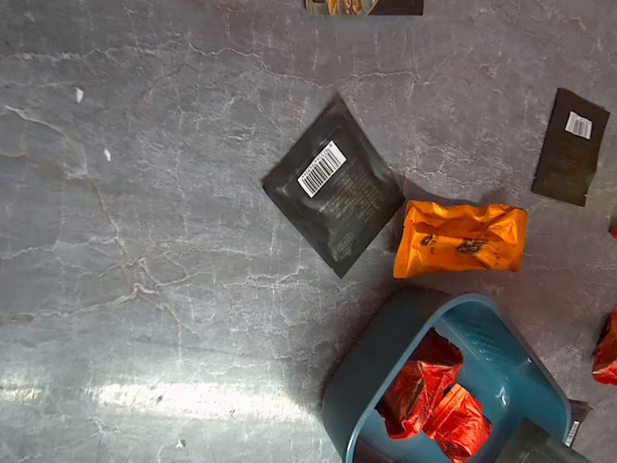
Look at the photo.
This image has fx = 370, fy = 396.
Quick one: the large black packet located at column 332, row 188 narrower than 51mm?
no
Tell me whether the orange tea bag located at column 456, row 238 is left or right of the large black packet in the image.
right
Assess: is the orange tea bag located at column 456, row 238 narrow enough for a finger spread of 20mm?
no
